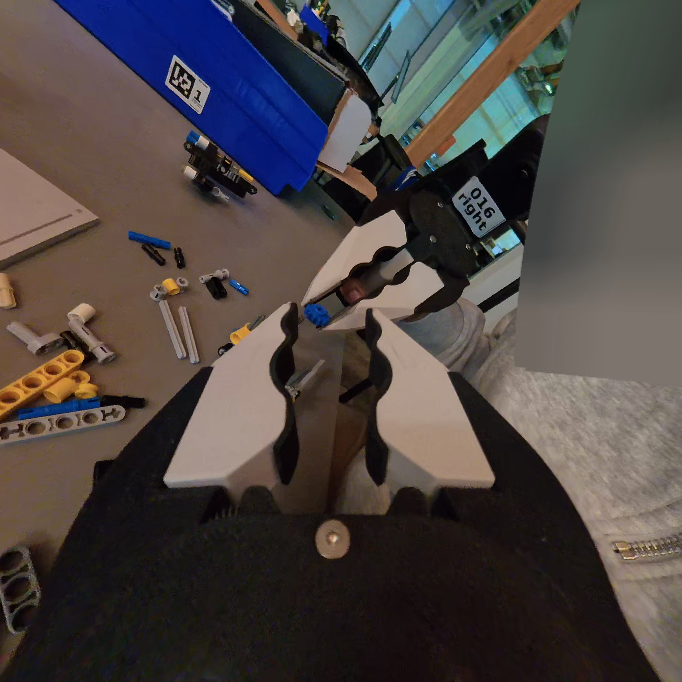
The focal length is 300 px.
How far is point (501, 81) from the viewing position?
2123 mm

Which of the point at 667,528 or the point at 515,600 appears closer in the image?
the point at 515,600

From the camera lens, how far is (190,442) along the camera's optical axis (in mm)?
70

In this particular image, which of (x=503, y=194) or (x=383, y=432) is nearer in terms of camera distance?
(x=383, y=432)

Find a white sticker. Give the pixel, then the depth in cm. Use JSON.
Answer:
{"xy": [187, 85], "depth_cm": 30.7}

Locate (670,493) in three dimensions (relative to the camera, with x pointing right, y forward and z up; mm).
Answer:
(157, 144, -72)

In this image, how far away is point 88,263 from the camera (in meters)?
0.161

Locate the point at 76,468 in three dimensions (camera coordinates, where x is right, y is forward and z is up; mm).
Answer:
(-103, 114, -49)

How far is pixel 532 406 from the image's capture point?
0.670ft

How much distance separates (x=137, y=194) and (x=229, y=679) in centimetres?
26.9

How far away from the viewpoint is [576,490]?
0.536ft

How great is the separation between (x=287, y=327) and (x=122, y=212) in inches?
6.65

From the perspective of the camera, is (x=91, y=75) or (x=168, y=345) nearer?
(x=168, y=345)

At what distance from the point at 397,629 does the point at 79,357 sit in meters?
0.153

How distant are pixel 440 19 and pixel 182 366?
708.1 centimetres

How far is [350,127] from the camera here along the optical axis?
369 millimetres

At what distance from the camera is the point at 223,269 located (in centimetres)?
23.5

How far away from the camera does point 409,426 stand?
2.97 inches
